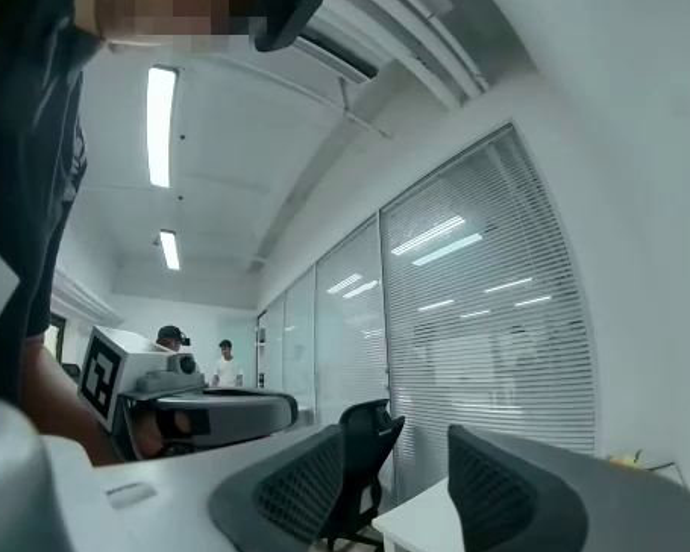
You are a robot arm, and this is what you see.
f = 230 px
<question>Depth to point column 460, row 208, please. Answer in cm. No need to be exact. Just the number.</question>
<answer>125</answer>
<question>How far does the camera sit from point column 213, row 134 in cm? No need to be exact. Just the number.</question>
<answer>250</answer>
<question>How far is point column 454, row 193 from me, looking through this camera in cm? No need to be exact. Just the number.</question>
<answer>131</answer>
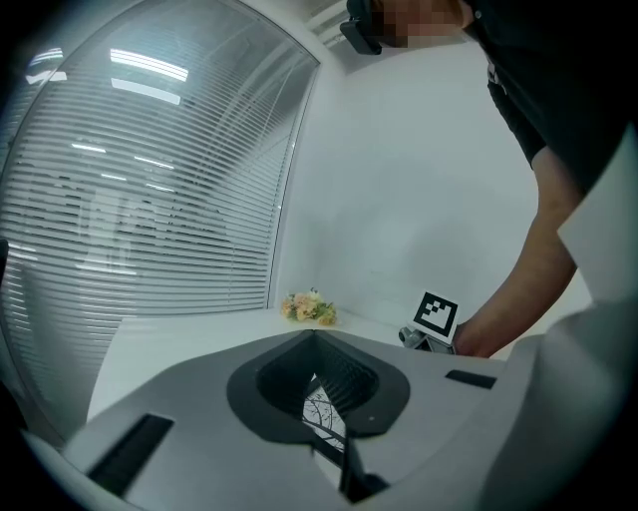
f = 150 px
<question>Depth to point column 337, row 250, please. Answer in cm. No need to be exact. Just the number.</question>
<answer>75</answer>
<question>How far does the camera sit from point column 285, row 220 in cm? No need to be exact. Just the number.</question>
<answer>77</answer>
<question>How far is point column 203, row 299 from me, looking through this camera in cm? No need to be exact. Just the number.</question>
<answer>43</answer>
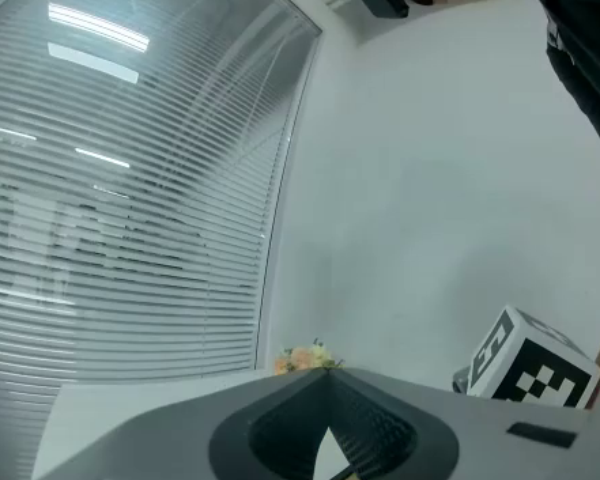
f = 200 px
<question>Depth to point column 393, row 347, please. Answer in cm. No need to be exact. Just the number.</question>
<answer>56</answer>
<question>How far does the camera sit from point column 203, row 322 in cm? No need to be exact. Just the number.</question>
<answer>53</answer>
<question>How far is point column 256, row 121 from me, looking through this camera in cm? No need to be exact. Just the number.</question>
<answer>69</answer>
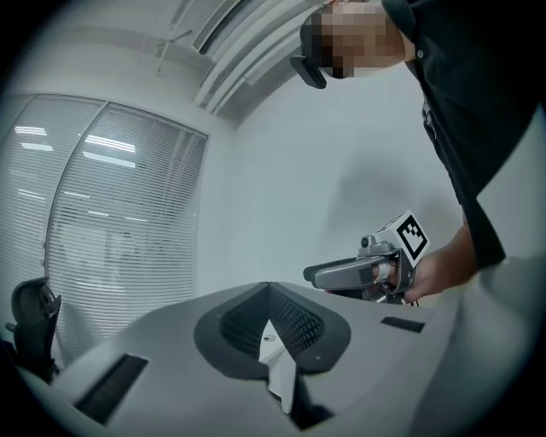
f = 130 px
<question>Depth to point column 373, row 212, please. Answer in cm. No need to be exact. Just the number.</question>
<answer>45</answer>
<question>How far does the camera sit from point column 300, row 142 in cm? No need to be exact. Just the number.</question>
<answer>72</answer>
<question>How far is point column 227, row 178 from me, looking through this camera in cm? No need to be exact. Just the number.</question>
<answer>121</answer>
